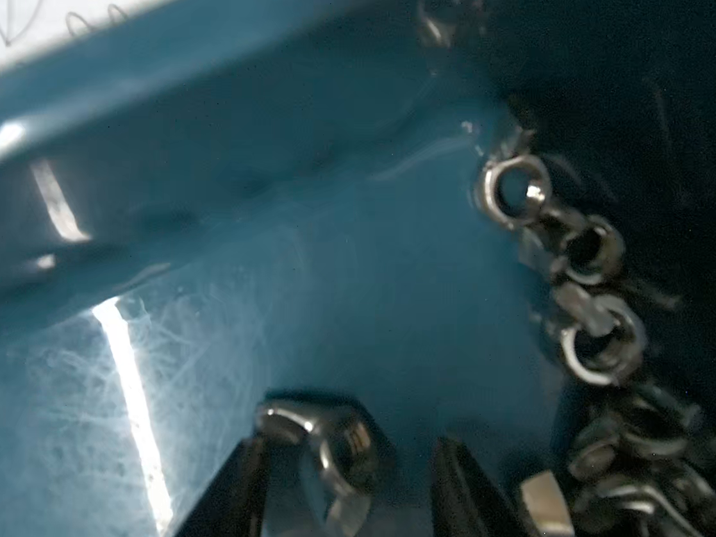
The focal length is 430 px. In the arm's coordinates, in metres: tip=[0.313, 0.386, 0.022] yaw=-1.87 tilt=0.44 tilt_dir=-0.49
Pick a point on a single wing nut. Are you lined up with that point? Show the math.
Single wing nut: pixel (340, 450)
Going straight down, the gripper lands at: (350, 463)
Gap right in the image ≈ -0.002 m
Gap up in the image ≈ 0.004 m
Image right, in the arm's axes = (cos(yaw), sin(yaw)) = (cos(-1.87), sin(-1.87)) = (-0.295, -0.956)
Image up, in the arm's axes = (-sin(yaw), cos(yaw)) = (0.956, -0.295)
Move = gap right · image right + gap up · image up = -0.002 · (-0.295, -0.956) + 0.004 · (0.956, -0.295) = (0.004, 0.001) m
Target = tip + move = (0.313, 0.386) + (0.004, 0.001) = (0.317, 0.387) m
Distance to move = √(0.004² + 0.001²) = 0.004 m
Lined up (within 0.02 m)? 0.004 < 0.02, so yes
